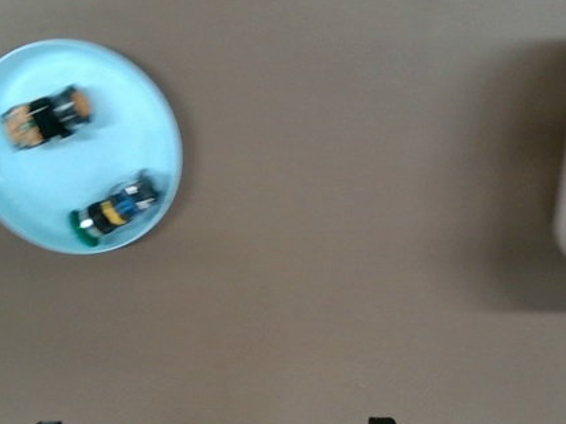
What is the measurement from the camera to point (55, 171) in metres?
0.45

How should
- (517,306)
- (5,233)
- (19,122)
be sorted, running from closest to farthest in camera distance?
(19,122), (5,233), (517,306)

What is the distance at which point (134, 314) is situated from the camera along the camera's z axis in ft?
1.65

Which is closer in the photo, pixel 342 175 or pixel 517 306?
pixel 342 175

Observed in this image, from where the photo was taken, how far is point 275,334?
0.52 metres

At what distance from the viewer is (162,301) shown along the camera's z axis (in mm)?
501

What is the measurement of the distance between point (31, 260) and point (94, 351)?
115mm

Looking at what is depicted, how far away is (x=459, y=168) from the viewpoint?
474mm

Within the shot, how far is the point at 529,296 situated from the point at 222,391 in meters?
0.33

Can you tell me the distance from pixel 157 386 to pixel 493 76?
17.34 inches

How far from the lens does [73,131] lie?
0.43 meters

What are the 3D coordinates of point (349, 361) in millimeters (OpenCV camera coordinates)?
(68, 155, 530)

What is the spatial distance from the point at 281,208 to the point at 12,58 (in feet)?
0.86

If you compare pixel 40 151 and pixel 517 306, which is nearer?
pixel 40 151

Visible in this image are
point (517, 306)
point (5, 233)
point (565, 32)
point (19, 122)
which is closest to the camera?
point (19, 122)

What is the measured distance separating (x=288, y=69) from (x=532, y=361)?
387 mm

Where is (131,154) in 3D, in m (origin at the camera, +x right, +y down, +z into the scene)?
(-0.135, -0.051, 0.453)

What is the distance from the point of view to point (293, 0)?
0.42 meters

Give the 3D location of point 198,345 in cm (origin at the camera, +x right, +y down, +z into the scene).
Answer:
(-8.7, 13.7, 51.8)

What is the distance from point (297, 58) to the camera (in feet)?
1.44

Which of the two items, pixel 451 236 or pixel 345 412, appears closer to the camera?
pixel 451 236

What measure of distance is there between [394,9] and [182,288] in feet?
1.02

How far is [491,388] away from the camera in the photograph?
0.55m
